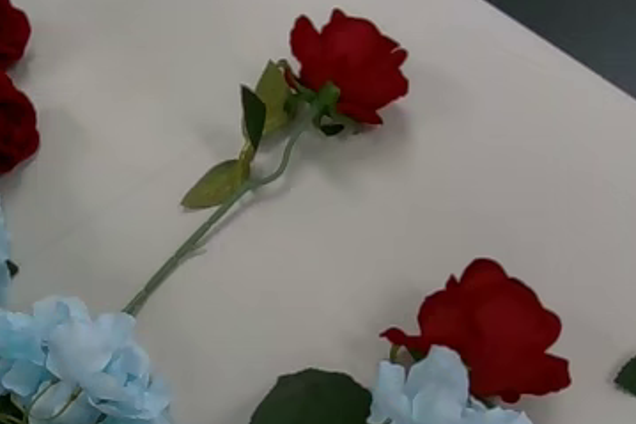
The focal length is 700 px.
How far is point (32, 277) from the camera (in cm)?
52.1
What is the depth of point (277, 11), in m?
0.607
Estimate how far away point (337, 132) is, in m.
0.524
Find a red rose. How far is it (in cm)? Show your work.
Location: (493, 329)
Edge pixels: (430, 294), (569, 383)
Size in pixels = √((569 - 430)² + (383 - 294)²) = 165 px
Real size ≈ 8.3 cm
Distance from the camera = focal length · real size / size in pixels = 700 · 8.3 / 165 = 35.2 cm
